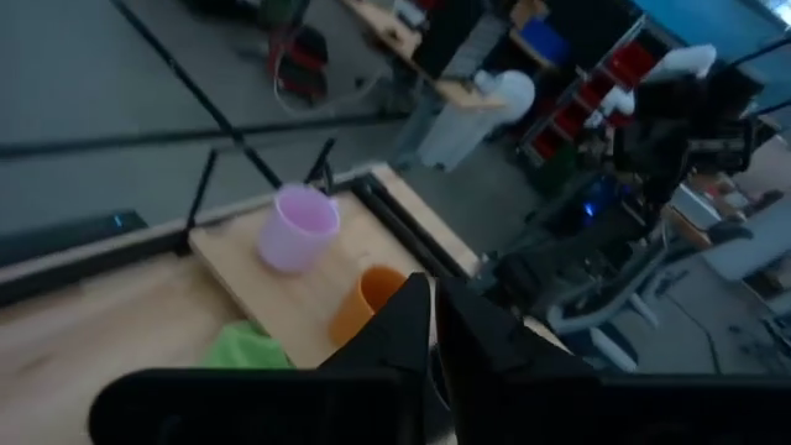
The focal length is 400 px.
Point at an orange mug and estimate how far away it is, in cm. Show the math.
Pixel: (380, 279)
Endpoints: (330, 338), (392, 268)
Span in the image = √((392 − 330)² + (338 − 268)²) = 94 px
True span ≈ 11.7 cm
Depth = focal length × true span / span in the image = 400 × 11.7 / 94 = 49.8 cm
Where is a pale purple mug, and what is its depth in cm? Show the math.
Pixel: (309, 216)
Endpoints: (283, 270), (316, 191)
Span in the image = √((316 − 283)² + (270 − 191)²) = 86 px
True span ≈ 11.5 cm
Depth = focal length × true span / span in the image = 400 × 11.5 / 86 = 53.5 cm
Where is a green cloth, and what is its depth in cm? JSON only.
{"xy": [245, 350], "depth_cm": 43.9}
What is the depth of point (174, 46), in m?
2.17
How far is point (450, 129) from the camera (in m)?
2.60
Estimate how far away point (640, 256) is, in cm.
212.5
